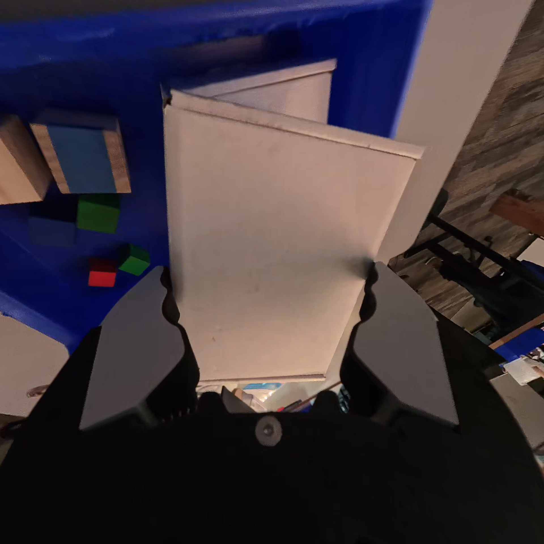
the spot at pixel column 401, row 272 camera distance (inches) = 96
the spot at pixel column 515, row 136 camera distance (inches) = 62
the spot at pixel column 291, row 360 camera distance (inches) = 6
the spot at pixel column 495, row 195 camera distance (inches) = 82
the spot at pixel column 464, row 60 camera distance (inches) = 10
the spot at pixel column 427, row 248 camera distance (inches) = 83
